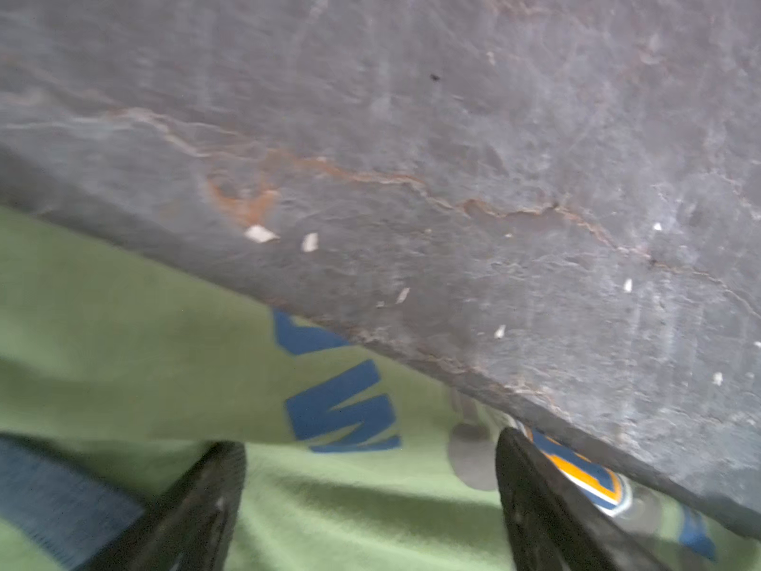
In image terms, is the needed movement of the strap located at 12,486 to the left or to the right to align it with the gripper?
right

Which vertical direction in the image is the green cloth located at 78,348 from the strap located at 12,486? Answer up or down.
up

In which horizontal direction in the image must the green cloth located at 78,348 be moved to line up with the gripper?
right

